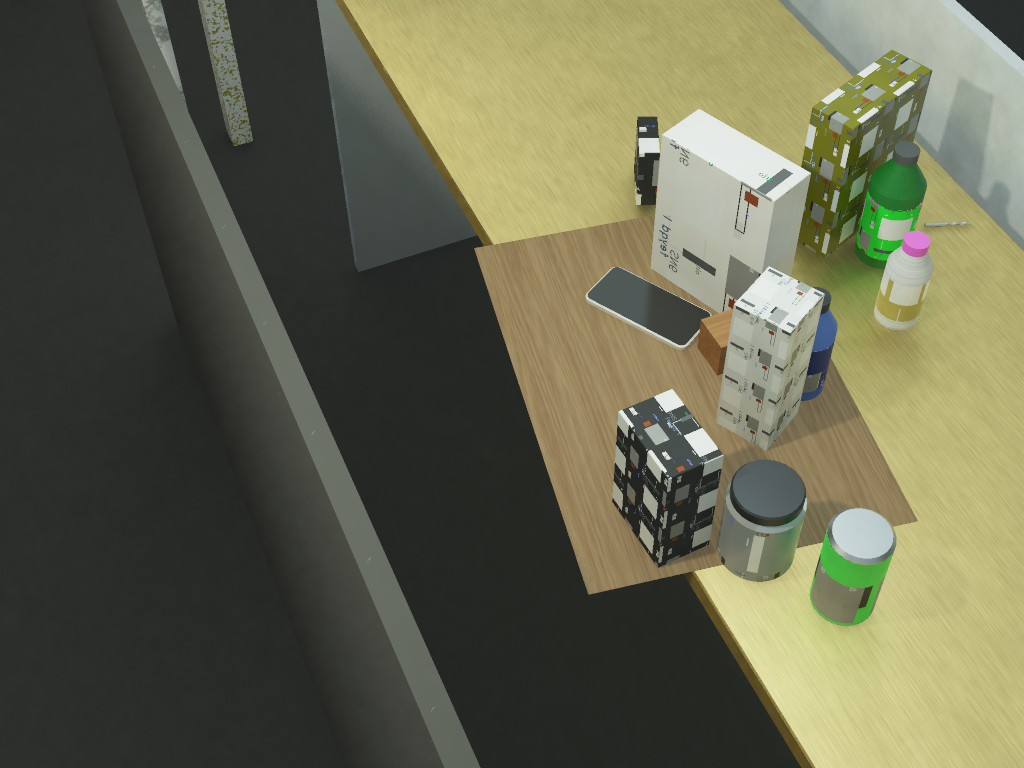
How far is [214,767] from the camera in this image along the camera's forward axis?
6.655 feet

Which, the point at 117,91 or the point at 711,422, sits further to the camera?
the point at 117,91

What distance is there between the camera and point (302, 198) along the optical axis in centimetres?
283.8

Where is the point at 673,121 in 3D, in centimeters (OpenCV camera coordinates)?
(22.6, -36.7, 191.3)

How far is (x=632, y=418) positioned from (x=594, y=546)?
16.8cm

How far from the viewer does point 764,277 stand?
1436 millimetres

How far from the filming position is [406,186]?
2586 mm

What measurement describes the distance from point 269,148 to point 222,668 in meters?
1.250

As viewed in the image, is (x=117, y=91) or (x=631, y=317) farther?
(x=117, y=91)

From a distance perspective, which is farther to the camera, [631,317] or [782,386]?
[631,317]

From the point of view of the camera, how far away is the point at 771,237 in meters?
1.533

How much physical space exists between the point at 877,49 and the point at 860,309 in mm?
521

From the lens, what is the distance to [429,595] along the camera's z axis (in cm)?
221.4

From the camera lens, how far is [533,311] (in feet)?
5.513

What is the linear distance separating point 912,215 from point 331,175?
1.520m

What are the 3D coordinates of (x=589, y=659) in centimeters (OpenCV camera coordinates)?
(12.1, 43.0, 213.4)

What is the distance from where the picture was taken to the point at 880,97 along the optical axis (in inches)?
63.36
